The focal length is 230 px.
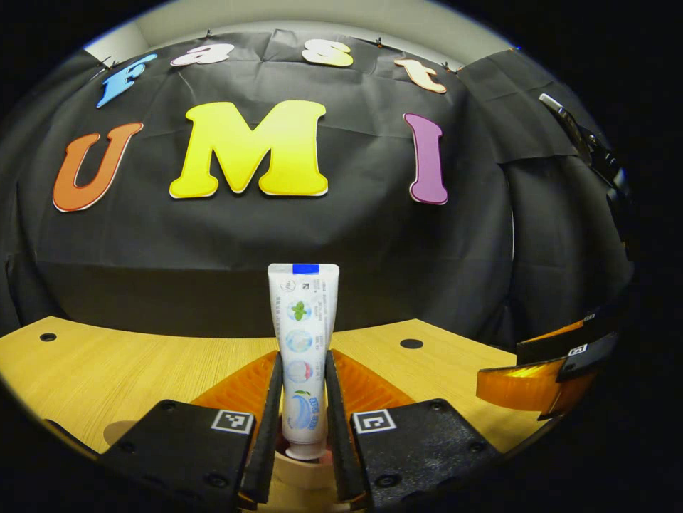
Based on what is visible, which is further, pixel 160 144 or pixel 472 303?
pixel 472 303

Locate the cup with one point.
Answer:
(299,470)

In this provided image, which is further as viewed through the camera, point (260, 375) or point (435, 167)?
point (435, 167)

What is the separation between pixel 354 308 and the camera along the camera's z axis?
1.669 feet

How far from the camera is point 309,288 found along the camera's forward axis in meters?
0.120

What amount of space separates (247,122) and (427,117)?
1.686 ft

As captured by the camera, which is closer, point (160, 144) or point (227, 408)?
point (227, 408)

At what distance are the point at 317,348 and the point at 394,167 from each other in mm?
539

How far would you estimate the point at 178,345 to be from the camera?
0.306 m

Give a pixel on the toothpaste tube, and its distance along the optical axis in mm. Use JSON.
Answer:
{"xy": [304, 334], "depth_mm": 117}

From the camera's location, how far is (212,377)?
0.241 meters

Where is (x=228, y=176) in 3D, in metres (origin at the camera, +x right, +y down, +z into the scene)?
(-0.228, -0.193, 0.403)

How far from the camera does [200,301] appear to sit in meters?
0.374

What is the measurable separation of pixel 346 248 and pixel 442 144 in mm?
461

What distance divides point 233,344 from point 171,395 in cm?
18.8

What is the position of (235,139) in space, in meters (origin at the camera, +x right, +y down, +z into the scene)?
(-0.221, -0.300, 0.403)

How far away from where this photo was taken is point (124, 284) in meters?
0.303

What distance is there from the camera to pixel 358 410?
73mm

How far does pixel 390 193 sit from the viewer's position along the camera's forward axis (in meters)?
0.530
